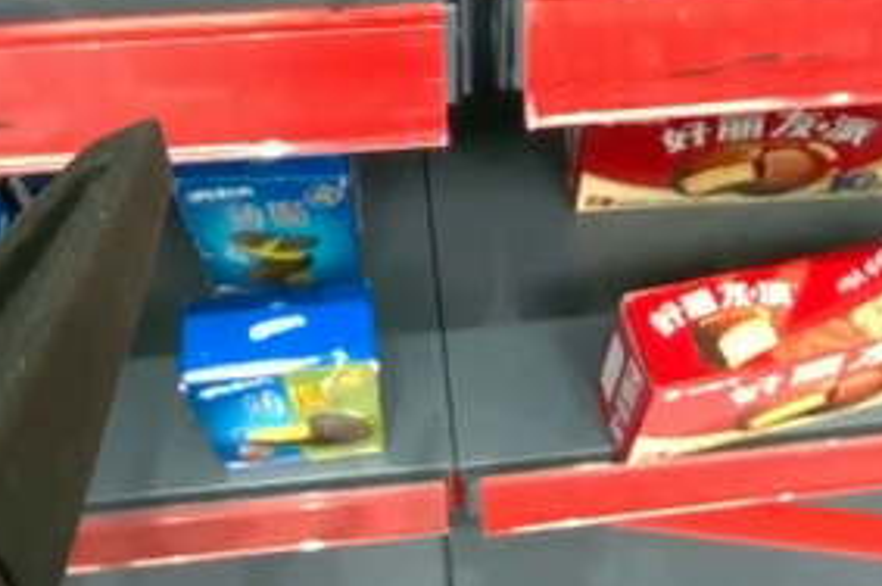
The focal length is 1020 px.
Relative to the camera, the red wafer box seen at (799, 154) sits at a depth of 71.7 cm.
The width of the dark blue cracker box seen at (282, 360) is 10.2 cm.
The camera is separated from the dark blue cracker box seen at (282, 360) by 53.2 cm.
